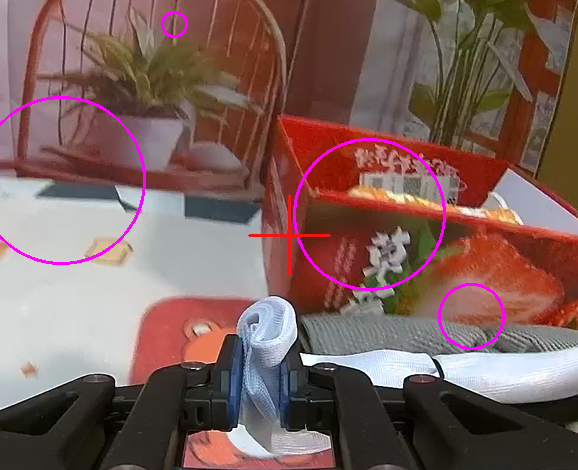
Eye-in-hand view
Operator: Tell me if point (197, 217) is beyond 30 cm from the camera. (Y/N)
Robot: Y
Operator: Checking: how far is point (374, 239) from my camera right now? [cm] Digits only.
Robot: 27.8
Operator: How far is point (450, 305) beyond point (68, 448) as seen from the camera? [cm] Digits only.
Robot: 24.6
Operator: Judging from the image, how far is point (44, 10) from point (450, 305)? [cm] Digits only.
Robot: 63.7
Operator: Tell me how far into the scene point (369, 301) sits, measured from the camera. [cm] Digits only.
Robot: 29.9
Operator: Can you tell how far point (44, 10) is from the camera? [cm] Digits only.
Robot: 50.7
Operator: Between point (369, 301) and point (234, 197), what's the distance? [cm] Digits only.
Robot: 43.1
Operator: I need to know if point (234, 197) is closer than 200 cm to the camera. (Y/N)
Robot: Y
